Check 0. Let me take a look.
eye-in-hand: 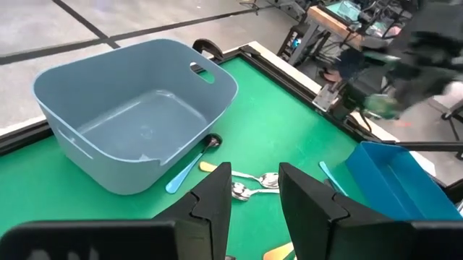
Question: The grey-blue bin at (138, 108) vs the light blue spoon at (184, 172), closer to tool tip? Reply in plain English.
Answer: The fingertips lie closer to one of the grey-blue bin at (138, 108) and the light blue spoon at (184, 172): the light blue spoon.

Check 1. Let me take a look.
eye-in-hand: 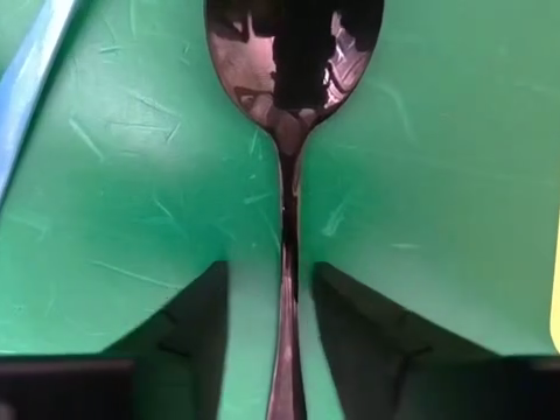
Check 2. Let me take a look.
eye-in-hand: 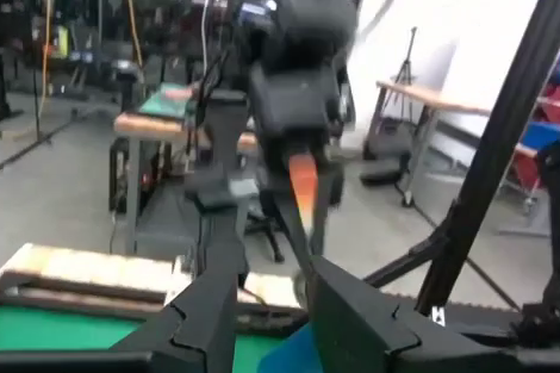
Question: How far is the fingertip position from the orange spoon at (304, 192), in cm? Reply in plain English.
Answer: Right now, the orange spoon at (304, 192) is 20.7cm from the gripper tips.

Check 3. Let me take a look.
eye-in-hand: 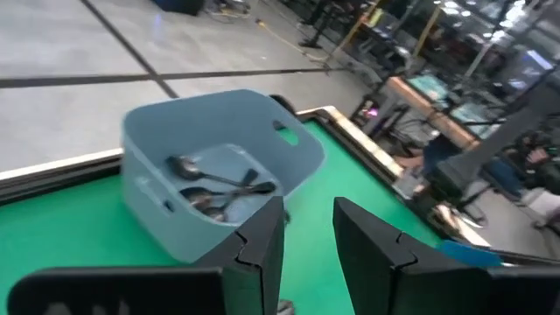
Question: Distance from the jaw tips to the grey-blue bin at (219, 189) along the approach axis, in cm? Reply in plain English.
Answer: Ignoring sideways offset, the grey-blue bin at (219, 189) is ahead of the fingertips along the gripper's axis by 30.5cm.

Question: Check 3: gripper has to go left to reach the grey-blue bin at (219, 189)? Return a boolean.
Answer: True

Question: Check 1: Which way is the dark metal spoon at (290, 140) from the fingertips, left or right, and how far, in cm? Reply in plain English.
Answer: I need to move sideways to line up with the dark metal spoon at (290, 140), and the move is 0.3cm right.

